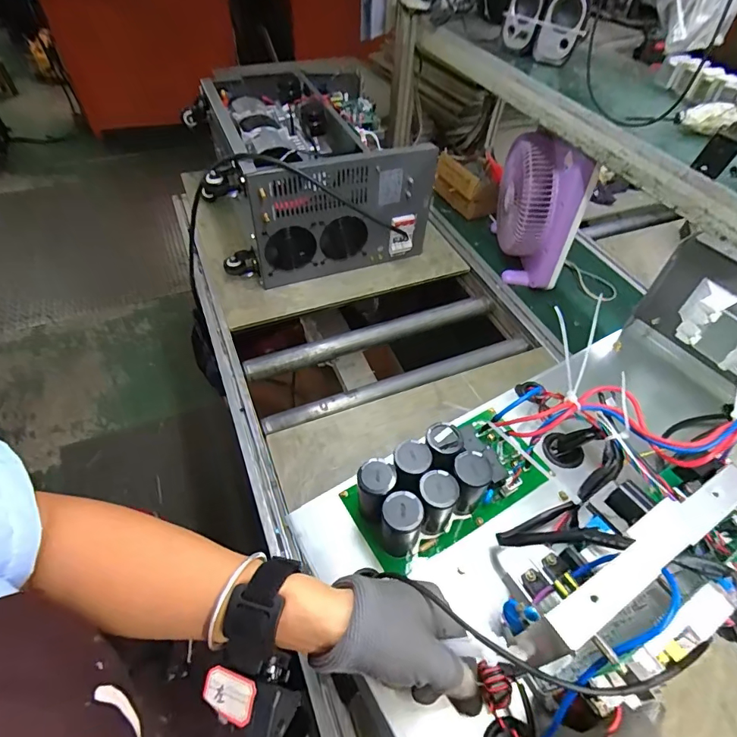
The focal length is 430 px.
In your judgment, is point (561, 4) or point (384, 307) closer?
point (561, 4)

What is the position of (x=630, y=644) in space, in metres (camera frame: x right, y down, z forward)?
(0.139, 0.146, 0.230)

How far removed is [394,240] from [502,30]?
459 mm

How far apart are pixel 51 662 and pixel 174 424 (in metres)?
1.717

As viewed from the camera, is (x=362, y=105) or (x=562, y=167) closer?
(x=562, y=167)

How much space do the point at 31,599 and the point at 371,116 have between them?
1189 millimetres

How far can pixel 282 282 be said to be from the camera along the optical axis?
1.012m

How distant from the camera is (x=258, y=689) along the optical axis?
268 mm

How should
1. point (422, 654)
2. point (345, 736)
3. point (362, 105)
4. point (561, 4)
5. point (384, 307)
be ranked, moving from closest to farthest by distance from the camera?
1. point (422, 654)
2. point (345, 736)
3. point (561, 4)
4. point (362, 105)
5. point (384, 307)

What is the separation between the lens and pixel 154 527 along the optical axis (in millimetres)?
300

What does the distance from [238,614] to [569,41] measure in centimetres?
106.5

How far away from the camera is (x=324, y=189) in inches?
34.73

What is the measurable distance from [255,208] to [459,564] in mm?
740

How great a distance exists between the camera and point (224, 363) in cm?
88.3

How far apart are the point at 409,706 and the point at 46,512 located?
288 mm

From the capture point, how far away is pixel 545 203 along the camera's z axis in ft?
2.967

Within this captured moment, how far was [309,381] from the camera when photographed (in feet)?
4.341

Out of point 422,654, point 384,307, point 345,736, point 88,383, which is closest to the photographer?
point 422,654

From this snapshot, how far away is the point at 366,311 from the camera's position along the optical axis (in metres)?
1.434

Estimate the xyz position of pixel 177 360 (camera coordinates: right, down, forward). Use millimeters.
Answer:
(-859, -36, 1949)

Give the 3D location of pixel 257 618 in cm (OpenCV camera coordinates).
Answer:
(-6.9, 15.5, 26.9)

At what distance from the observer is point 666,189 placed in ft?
2.070

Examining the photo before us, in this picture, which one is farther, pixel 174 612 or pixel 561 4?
pixel 561 4
